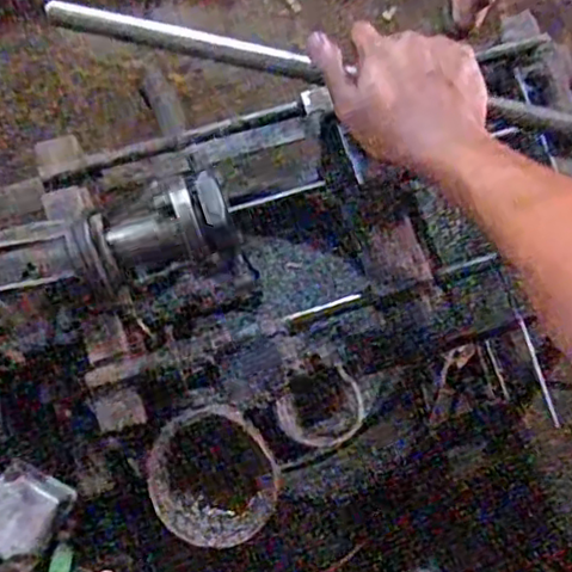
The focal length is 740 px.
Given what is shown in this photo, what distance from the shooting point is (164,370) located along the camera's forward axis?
684mm

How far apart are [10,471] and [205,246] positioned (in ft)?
0.990

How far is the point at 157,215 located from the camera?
676 mm

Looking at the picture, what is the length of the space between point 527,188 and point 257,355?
350 mm

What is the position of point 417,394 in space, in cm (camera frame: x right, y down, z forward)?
(12.6, 10.4, 70.0)

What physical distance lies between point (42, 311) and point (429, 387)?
1.184 feet

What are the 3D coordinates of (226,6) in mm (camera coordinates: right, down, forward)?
(-127, -597, 1621)

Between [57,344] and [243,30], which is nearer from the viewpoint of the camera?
[57,344]

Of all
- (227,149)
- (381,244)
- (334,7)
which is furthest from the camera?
(334,7)

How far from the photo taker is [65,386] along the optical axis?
2.315 feet

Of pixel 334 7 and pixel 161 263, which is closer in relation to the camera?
pixel 161 263

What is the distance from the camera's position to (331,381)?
71.5 centimetres

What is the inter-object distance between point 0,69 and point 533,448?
1.352 meters

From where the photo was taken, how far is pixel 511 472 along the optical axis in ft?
2.197

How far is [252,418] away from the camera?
0.690 metres

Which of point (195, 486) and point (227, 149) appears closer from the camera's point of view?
point (195, 486)

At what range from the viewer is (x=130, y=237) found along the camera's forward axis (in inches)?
26.31

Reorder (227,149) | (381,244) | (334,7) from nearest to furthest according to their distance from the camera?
(381,244), (227,149), (334,7)

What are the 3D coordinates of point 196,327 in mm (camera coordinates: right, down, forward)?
(-83, 39, 687)

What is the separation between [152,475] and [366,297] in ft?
0.847

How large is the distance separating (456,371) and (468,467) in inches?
3.64

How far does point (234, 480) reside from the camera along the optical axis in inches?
27.55

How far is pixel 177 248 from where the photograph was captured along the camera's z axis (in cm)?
67.8
